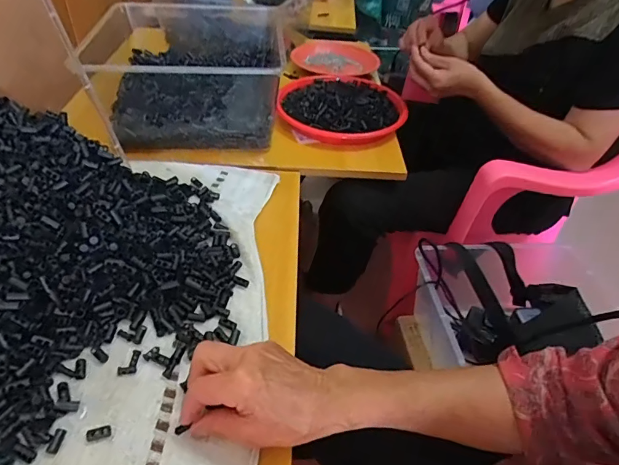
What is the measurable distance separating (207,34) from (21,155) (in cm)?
49.4

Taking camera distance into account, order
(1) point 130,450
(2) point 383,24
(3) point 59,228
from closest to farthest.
(1) point 130,450 → (3) point 59,228 → (2) point 383,24

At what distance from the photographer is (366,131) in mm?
744

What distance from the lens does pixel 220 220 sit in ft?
1.851

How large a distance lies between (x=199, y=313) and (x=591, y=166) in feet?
2.316

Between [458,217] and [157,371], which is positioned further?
[458,217]

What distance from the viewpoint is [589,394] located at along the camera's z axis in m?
0.328

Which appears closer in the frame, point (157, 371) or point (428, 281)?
point (157, 371)

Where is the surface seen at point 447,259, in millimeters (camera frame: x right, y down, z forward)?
(250, 48, 779)

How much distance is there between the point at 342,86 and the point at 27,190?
1.893ft

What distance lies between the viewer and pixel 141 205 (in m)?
0.524

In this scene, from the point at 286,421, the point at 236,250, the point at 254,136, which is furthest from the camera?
the point at 254,136

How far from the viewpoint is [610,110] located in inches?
27.26

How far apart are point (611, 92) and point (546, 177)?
0.558ft

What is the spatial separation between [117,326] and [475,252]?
1.945ft

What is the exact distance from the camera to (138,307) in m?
0.451

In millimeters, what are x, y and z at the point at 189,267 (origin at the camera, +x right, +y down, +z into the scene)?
(-135, 40, 483)

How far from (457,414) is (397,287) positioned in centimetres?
75.6

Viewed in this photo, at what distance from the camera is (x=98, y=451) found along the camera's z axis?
0.357 metres

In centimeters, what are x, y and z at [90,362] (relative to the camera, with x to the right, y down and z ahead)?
(-21.0, 12.4, 41.1)

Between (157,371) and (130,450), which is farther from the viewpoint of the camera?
(157,371)

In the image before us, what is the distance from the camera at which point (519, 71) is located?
0.760 metres

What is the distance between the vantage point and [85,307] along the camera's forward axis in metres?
0.436
